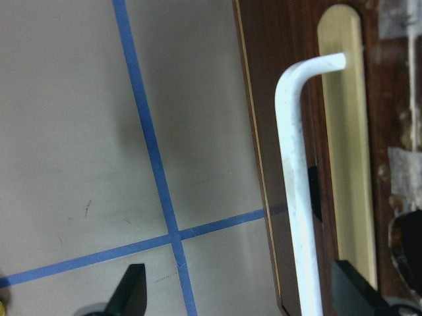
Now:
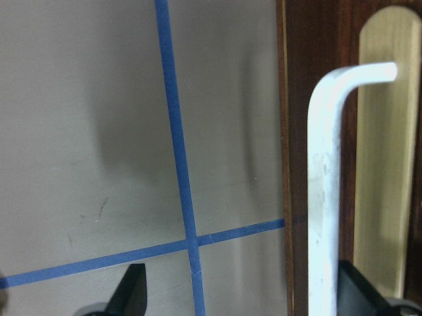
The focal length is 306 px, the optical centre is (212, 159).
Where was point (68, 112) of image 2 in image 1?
[48, 125]
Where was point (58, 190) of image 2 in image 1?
[45, 196]
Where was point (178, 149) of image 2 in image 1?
[152, 151]
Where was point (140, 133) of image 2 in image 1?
[114, 139]
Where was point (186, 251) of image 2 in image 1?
[170, 245]
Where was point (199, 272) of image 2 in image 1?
[184, 264]
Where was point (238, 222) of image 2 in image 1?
[217, 215]
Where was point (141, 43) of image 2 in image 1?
[107, 57]
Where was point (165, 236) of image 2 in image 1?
[148, 232]
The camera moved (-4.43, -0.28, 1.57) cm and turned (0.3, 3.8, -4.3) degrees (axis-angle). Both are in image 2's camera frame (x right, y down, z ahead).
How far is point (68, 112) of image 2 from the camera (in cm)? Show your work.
Match in image 1: (48, 125)
Lens distortion: small
Without the rotation = (48, 125) rotated by (-0.3, -3.8, 4.3) degrees = (24, 112)
Disparity in x = 24 − 68 = -44 px
Pixels from centre = 24 − 212 = -188 px
Depth = (focal length × move right − pixels from centre × move ahead) / disparity = (306 × (-4.43) − (-188) × 1.57) / (-44) = (-1355.58 − (-295.16)) / (-44) = -1060.42 / (-44) = 24.1 cm
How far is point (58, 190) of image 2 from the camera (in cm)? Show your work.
Match in image 1: (45, 196)
Lens distortion: small
Without the rotation = (45, 196) rotated by (-0.3, -3.8, 4.3) degrees = (15, 185)
Disparity in x = 15 − 58 = -43 px
Pixels from centre = 15 − 212 = -197 px
Depth = (focal length × move right − pixels from centre × move ahead) / disparity = (306 × (-4.43) − (-197) × 1.57) / (-43) = (-1355.58 − (-309.29)) / (-43) = -1046.29 / (-43) = 24.3 cm
